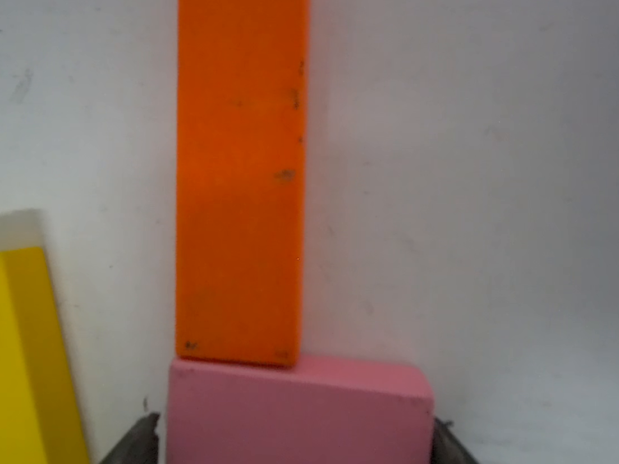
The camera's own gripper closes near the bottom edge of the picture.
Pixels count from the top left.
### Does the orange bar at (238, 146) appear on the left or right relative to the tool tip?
left

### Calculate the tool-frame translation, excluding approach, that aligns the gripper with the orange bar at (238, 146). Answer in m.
0.013 metres left; 0.066 metres up

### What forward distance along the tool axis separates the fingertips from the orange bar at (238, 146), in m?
about 0.016 metres

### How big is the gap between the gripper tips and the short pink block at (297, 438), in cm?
about 1.6 centimetres

